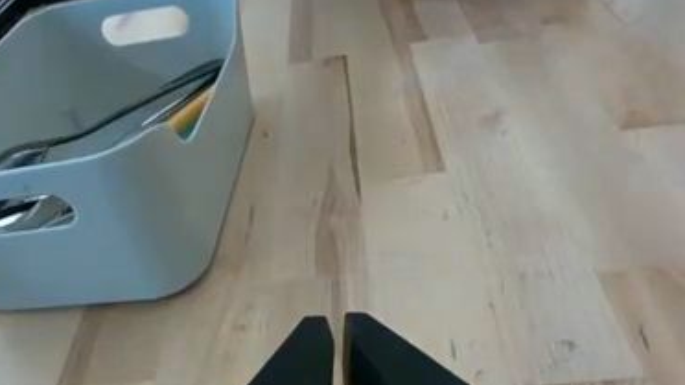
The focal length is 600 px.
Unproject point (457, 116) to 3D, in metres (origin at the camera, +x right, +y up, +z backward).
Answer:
(0.063, 0.042, -0.348)

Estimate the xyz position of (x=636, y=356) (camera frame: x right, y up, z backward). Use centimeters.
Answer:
(10.0, -5.6, -21.1)

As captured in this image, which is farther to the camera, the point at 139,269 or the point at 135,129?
the point at 135,129

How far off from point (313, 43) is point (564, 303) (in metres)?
0.30

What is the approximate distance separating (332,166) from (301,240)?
60mm

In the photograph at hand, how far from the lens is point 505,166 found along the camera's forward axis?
12.03 inches

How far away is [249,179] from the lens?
0.33 meters

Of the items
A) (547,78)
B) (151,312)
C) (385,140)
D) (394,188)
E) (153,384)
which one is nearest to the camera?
(153,384)

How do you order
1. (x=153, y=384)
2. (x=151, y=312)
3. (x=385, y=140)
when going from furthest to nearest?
1. (x=385, y=140)
2. (x=151, y=312)
3. (x=153, y=384)

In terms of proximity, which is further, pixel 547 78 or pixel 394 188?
pixel 547 78

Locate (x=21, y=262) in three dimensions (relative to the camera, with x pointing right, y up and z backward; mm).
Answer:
(-139, -30, -243)

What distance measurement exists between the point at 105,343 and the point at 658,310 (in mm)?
218

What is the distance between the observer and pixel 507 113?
13.52 inches

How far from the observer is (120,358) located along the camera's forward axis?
238mm

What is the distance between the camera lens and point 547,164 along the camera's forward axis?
0.991ft

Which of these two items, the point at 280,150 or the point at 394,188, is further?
the point at 280,150

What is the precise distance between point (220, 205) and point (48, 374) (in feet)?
0.36

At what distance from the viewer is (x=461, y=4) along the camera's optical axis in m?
0.47

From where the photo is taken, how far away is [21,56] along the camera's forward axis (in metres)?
0.35

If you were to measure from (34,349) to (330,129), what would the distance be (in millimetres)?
200

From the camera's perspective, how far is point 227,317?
0.817ft

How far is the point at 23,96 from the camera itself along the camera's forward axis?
0.34m

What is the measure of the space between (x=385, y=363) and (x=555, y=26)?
38.4 centimetres
